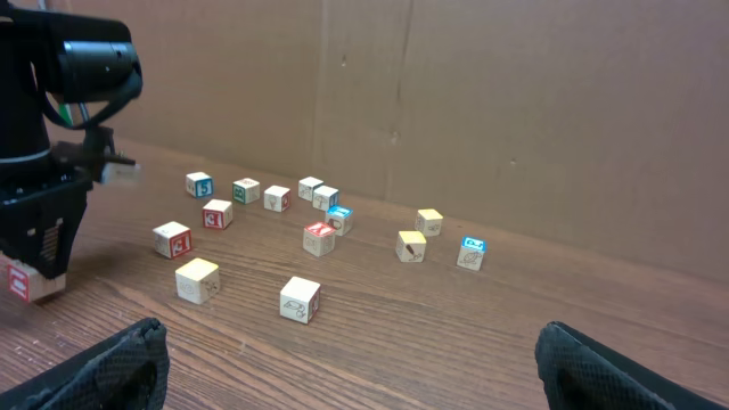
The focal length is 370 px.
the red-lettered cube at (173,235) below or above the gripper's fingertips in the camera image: Above.
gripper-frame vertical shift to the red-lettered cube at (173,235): 139 mm down.
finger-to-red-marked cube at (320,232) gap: 372 mm.
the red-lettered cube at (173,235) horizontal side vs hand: Left.
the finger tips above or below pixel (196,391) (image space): Above.
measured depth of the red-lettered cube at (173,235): 426 mm.
